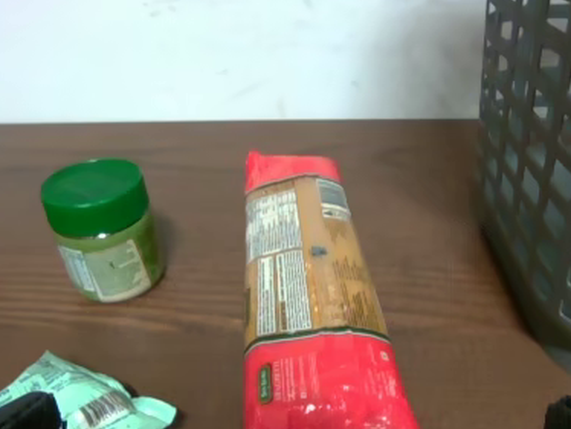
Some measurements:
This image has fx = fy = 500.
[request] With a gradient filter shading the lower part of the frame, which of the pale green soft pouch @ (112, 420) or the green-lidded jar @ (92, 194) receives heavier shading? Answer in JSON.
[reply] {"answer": "the pale green soft pouch"}
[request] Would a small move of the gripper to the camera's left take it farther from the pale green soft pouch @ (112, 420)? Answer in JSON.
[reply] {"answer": "no"}
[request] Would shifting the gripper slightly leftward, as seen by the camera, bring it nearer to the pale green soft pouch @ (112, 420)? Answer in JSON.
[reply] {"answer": "yes"}
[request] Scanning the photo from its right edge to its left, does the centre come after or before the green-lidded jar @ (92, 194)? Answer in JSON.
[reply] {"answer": "before"}
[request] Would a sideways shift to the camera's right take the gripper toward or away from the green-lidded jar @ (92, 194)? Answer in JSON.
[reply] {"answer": "away from"}
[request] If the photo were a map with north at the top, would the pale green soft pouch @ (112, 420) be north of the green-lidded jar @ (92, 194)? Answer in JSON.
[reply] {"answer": "no"}
